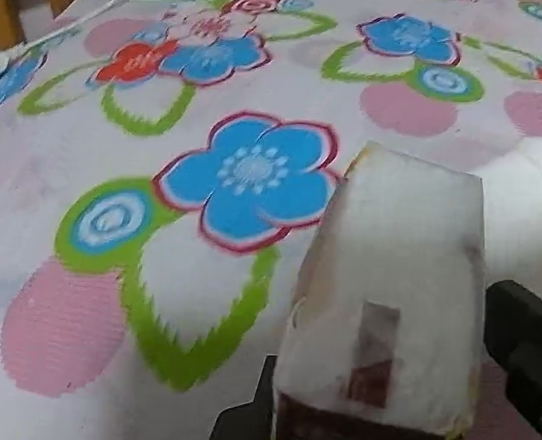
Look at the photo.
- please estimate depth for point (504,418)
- 12.1 cm.
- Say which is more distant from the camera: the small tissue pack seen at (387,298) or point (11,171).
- Point (11,171).
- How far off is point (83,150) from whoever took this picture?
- 22.9 cm.
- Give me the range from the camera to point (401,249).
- 6.3 cm.
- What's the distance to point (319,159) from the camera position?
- 20.9 cm.
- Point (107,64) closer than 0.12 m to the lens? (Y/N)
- N.
